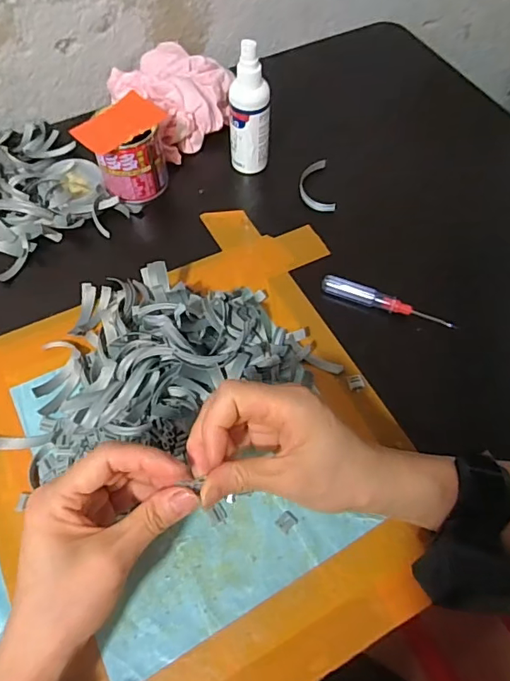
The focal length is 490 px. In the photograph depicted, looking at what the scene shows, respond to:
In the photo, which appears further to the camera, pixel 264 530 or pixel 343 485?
pixel 264 530

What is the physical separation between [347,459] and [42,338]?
0.950ft

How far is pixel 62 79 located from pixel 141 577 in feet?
1.691

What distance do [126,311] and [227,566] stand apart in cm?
22.1

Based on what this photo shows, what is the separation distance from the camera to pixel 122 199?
50.9 cm

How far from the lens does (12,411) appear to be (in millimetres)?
398

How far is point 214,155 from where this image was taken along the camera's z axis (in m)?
0.552

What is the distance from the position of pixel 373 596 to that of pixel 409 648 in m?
0.692

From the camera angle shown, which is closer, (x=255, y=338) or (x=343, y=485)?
(x=343, y=485)

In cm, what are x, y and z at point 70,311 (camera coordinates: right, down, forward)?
(-16.8, -2.7, 44.9)

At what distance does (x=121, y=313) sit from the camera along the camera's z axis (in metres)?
0.425

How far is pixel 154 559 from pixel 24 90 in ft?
1.643

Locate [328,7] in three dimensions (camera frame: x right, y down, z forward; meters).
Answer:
(0.096, -0.436, 0.648)

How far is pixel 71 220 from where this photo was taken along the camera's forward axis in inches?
18.80

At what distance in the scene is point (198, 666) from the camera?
31.5cm

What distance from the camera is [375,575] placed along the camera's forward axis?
0.342 meters

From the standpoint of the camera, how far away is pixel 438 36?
77.4cm

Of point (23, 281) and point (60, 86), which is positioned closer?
point (23, 281)

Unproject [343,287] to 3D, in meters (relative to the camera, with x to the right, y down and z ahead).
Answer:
(0.081, -0.048, 0.453)

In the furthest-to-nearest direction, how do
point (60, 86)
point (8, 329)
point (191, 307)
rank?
point (60, 86) → point (8, 329) → point (191, 307)

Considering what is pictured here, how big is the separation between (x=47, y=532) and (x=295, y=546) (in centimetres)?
17.1

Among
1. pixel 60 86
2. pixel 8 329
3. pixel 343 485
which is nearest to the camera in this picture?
pixel 343 485

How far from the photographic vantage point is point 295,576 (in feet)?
1.115
